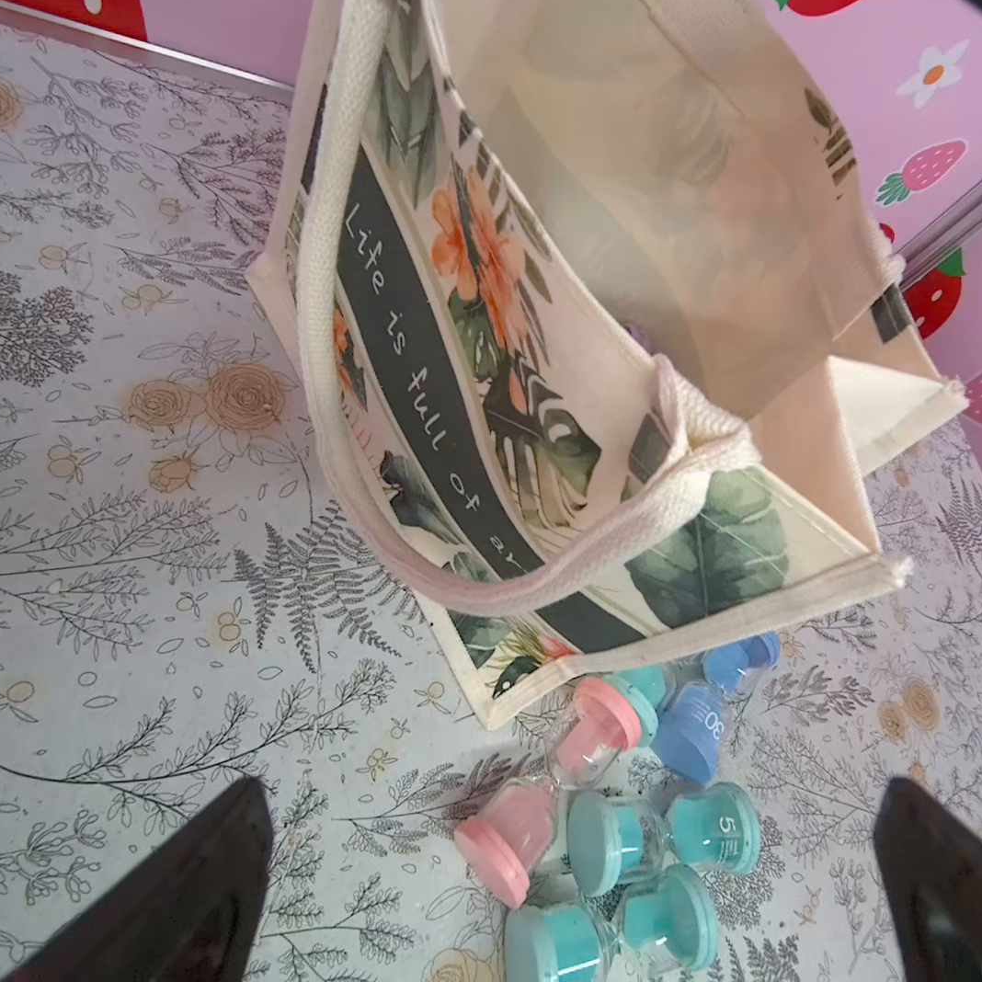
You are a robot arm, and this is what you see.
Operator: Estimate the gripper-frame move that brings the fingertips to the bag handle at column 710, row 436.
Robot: 0.032 m to the right, then 0.020 m up, then 0.078 m forward
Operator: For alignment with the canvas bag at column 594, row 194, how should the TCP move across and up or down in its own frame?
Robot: 0.006 m to the right, then 0.058 m up
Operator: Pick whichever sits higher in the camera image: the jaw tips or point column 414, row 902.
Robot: the jaw tips
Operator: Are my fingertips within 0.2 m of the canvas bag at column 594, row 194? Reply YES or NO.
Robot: NO
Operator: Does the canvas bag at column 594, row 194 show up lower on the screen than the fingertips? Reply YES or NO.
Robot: NO
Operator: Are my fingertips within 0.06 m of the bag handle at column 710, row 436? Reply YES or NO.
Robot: NO
